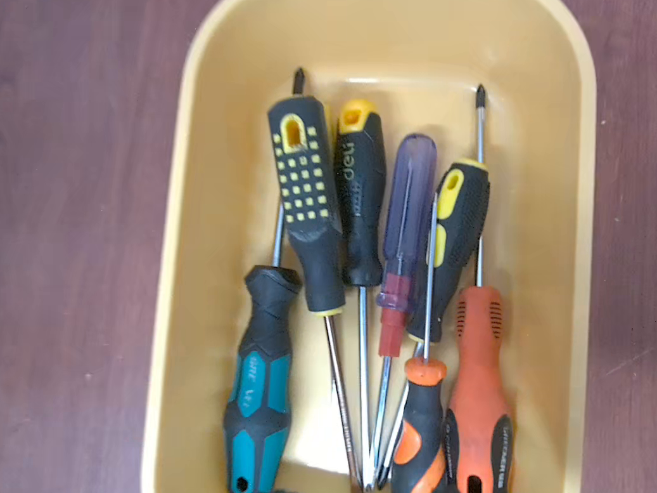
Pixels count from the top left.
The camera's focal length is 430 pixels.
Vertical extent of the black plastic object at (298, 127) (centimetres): 5.4
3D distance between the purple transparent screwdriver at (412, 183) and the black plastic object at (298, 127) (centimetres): 6.1
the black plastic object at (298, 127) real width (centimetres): 2.3
